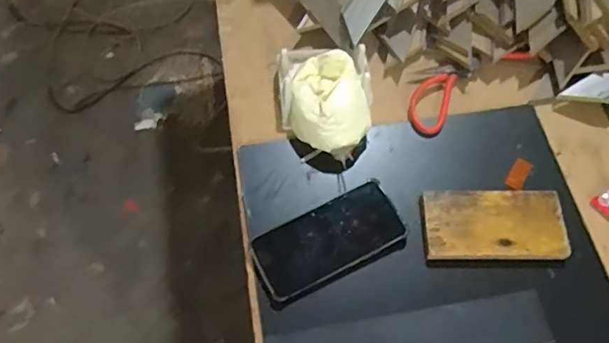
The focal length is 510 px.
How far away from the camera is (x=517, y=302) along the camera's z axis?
1.718 feet

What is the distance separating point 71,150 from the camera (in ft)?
4.83

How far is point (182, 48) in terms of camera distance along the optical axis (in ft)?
5.50

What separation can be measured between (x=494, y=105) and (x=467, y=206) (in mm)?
167

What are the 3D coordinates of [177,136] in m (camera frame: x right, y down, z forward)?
(-0.378, -0.105, 1.508)

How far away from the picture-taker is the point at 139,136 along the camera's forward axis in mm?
1497

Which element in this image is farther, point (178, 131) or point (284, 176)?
point (178, 131)

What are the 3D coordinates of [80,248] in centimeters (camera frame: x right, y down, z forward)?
(-61.8, 21.2, 139.6)

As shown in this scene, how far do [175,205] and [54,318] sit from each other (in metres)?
0.42

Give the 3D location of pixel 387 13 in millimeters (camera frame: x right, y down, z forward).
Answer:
(107, -204, 658)

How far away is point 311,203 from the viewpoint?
574 mm

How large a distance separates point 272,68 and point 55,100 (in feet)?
3.54

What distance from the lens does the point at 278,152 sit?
0.61 meters

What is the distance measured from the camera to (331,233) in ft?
1.82

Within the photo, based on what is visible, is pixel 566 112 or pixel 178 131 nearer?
pixel 566 112

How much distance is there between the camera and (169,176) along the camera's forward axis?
1.45m

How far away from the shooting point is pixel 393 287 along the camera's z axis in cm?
53.8

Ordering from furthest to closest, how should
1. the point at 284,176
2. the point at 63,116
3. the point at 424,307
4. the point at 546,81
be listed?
the point at 63,116, the point at 546,81, the point at 284,176, the point at 424,307

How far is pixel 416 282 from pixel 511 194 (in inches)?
5.90

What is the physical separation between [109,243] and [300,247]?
3.342 ft

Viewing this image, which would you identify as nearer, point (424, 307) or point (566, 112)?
point (424, 307)

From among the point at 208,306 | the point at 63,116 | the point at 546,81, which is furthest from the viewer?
the point at 63,116
